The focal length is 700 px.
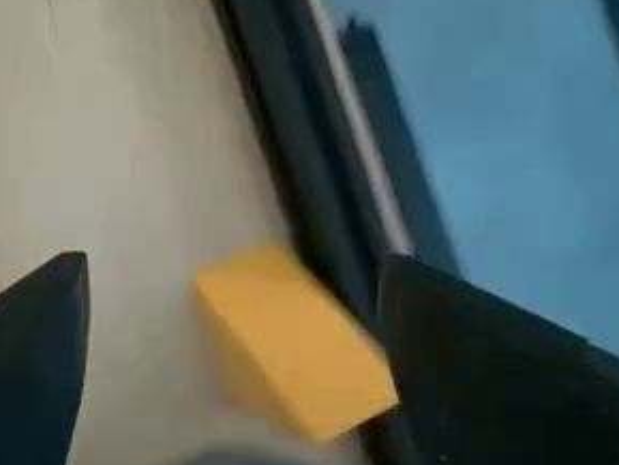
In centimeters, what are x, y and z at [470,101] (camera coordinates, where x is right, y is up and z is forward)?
(25.8, 22.0, 121.7)

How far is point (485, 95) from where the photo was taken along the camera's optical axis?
4.047ft

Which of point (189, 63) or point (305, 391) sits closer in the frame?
point (305, 391)

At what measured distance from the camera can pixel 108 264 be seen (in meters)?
0.189

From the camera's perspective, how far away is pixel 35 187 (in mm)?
180

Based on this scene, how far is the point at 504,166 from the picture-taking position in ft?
4.084

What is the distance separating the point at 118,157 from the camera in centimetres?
19.2

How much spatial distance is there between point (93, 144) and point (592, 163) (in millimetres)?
1281

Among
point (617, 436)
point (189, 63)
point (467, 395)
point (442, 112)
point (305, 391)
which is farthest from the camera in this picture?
point (442, 112)

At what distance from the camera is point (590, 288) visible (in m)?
1.321

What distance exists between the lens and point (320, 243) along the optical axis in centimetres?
20.7

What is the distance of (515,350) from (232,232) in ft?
0.446

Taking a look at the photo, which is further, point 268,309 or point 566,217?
point 566,217

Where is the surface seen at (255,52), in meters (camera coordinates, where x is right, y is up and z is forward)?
(-0.016, 0.053, 0.203)

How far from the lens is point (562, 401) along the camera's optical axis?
73 mm

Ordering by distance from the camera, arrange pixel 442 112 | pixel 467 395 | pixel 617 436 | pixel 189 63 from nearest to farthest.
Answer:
1. pixel 617 436
2. pixel 467 395
3. pixel 189 63
4. pixel 442 112

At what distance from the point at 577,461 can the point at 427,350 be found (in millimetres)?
26

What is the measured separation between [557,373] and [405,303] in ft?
0.089

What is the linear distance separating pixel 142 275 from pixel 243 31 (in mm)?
78

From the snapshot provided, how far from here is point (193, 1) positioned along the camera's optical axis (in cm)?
20.7

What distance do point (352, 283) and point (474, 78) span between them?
1.086m

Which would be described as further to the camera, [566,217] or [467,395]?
[566,217]

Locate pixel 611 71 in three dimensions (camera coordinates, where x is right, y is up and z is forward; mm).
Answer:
(541, 299, 1389)
